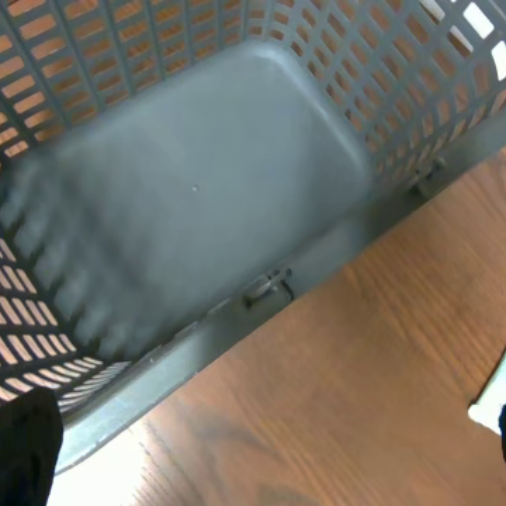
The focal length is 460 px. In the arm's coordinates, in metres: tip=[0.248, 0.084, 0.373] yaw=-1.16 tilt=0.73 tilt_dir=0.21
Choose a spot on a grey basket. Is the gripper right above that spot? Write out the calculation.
Grey basket: pixel (110, 177)
Going straight down, the gripper lands at: (205, 380)
Error right in the picture ≈ -0.112 m
Error up in the picture ≈ 0.207 m
Picture right, in the arm's axes = (cos(yaw), sin(yaw)) = (cos(-1.16), sin(-1.16)) = (0.399, -0.917)
Picture up, in the arm's axes = (-sin(yaw), cos(yaw)) = (0.917, 0.399)
Move = error right · picture right + error up · picture up = -0.112 · (0.399, -0.917) + 0.207 · (0.917, 0.399) = (0.145, 0.185) m
Goal = tip + move = (0.248, 0.084) + (0.145, 0.185) = (0.393, 0.269) m
Distance to move = √(0.145² + 0.185²) = 0.235 m
Lined up (within 0.02 m)? 0.235 ≥ 0.02, so no
